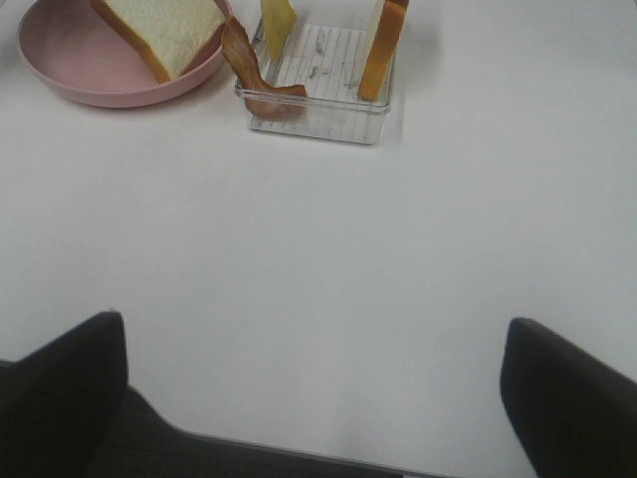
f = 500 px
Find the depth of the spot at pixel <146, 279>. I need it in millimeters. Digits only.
366
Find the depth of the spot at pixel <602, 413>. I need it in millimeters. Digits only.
86
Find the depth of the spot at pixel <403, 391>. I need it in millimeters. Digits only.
324
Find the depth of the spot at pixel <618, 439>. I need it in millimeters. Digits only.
81
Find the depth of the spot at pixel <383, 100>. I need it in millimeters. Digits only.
471
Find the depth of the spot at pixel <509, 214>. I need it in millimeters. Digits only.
406
